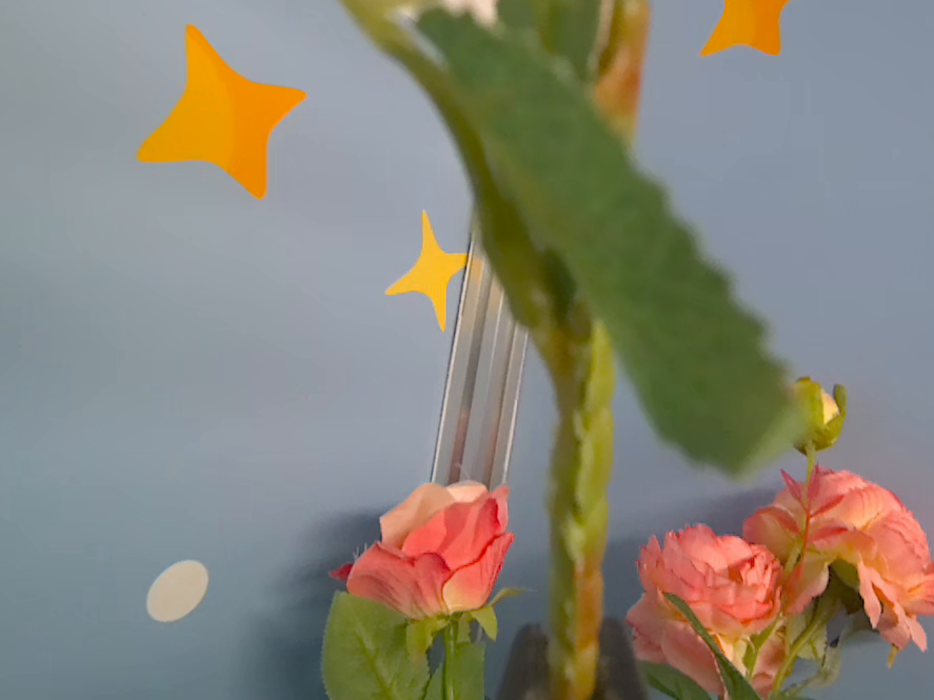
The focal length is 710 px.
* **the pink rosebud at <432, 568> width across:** 7 centimetres.
